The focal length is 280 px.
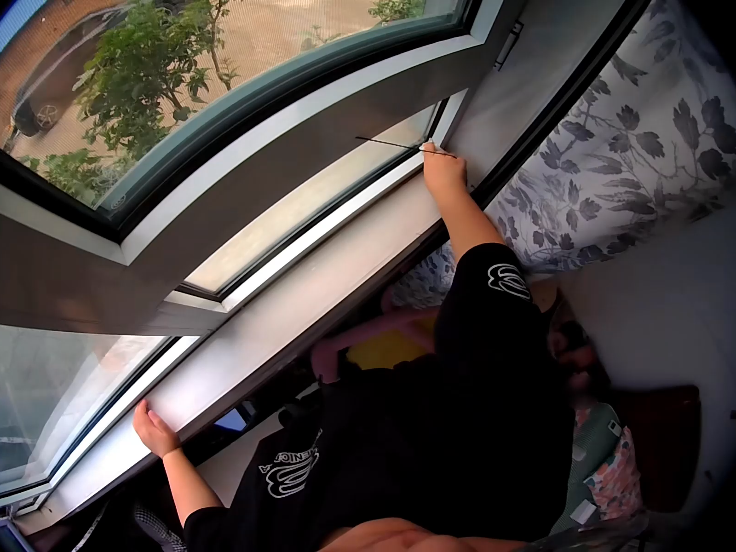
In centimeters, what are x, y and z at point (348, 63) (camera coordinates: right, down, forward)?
(-1.4, -19.2, 20.1)

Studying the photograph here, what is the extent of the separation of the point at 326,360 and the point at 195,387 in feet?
2.798

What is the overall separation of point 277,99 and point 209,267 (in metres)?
0.424

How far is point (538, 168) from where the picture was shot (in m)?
0.252

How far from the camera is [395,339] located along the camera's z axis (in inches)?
53.53

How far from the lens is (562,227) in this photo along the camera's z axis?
0.814 feet

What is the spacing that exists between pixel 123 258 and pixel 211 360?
37.6 centimetres

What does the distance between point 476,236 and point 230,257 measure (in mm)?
454

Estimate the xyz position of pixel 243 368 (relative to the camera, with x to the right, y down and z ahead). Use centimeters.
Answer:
(-23.2, 17.4, 47.2)

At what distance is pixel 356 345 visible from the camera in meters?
1.362

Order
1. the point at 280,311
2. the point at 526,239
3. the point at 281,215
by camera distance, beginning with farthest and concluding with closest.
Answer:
the point at 281,215
the point at 280,311
the point at 526,239

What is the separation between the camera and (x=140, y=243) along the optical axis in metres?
0.169

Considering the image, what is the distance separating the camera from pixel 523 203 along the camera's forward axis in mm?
319

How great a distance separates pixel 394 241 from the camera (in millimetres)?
546

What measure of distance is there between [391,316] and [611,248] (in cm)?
119.0

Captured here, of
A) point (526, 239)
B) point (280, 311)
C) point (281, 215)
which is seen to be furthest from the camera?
point (281, 215)

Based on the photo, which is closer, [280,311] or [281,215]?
[280,311]

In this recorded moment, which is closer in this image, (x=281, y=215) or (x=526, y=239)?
(x=526, y=239)

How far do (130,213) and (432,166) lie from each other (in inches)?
18.93

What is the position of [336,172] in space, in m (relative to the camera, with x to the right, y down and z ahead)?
(-0.065, -0.223, 0.579)

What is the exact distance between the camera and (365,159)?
1.947 ft

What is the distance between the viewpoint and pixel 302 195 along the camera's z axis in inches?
22.01
